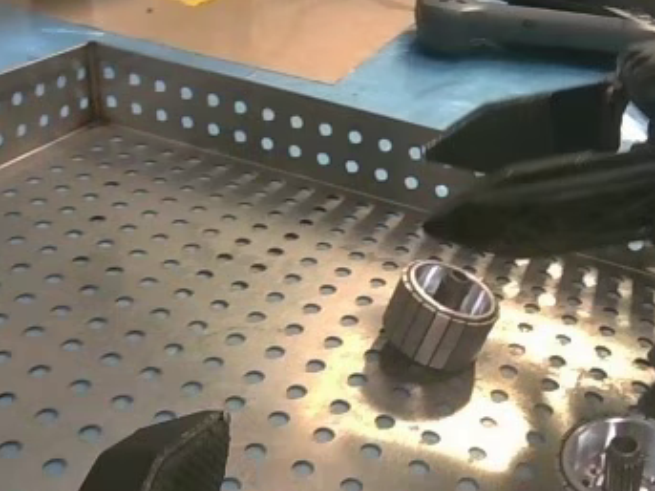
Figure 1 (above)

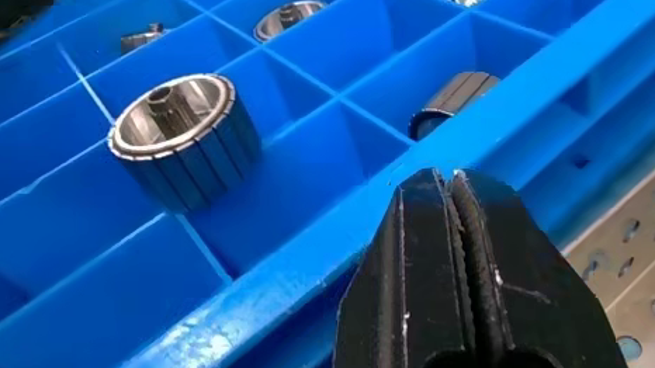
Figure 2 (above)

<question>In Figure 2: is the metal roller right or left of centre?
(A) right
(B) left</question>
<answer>B</answer>
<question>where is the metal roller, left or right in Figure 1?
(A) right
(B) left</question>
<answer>A</answer>
